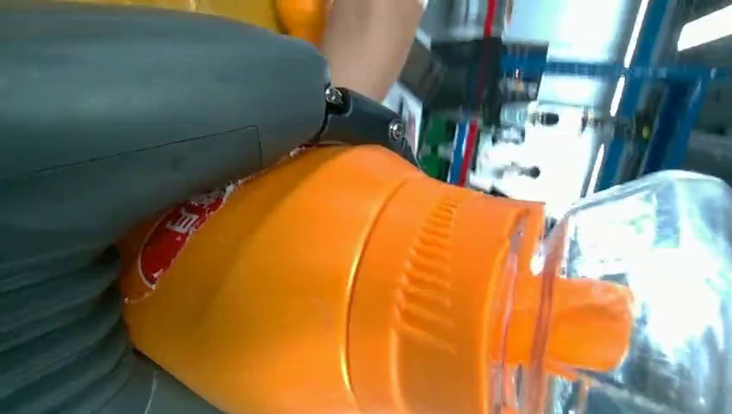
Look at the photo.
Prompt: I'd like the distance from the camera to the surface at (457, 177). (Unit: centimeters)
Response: Around 273.0 centimeters.

